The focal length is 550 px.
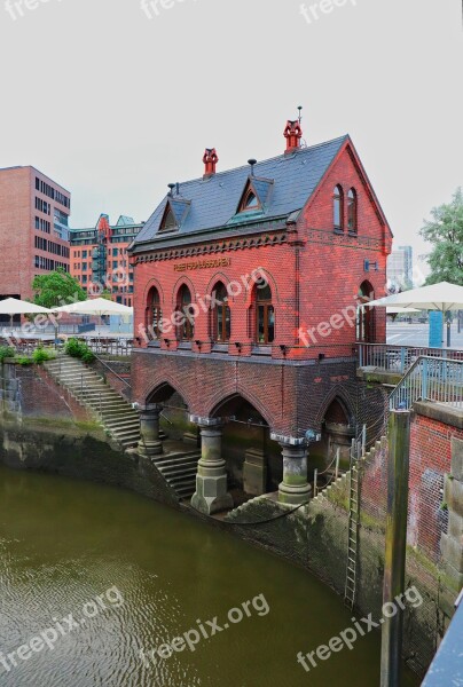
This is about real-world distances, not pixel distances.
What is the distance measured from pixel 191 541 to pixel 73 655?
575 centimetres

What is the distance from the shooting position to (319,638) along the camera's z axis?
11.8 m

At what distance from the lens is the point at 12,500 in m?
20.6

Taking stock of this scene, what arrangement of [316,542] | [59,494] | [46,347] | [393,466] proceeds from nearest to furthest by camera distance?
[393,466]
[316,542]
[59,494]
[46,347]

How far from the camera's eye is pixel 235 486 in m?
20.7

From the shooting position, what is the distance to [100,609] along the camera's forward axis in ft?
43.3

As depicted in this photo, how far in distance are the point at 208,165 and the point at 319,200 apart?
7.04 metres

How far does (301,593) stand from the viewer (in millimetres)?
13656

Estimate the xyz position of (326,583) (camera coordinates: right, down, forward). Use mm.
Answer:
(2401, 6098, 13984)

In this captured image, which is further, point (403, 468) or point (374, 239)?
point (374, 239)

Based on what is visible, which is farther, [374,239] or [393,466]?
[374,239]

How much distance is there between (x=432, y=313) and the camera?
19.9 meters

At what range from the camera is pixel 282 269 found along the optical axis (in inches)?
623

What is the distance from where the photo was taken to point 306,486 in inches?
631

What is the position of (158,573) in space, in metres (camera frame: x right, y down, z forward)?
(-1.96, 6.19, 14.84)

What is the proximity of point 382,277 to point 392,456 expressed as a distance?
35.6 feet

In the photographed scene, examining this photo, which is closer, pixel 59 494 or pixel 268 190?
pixel 268 190

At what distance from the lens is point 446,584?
9.44m

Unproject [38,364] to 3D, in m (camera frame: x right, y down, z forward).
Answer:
(-8.52, 0.94, 24.28)

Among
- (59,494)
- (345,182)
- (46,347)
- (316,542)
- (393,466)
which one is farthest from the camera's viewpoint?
(46,347)

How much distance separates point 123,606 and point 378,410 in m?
8.66

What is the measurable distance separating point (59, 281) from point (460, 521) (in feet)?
144

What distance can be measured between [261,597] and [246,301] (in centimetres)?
829
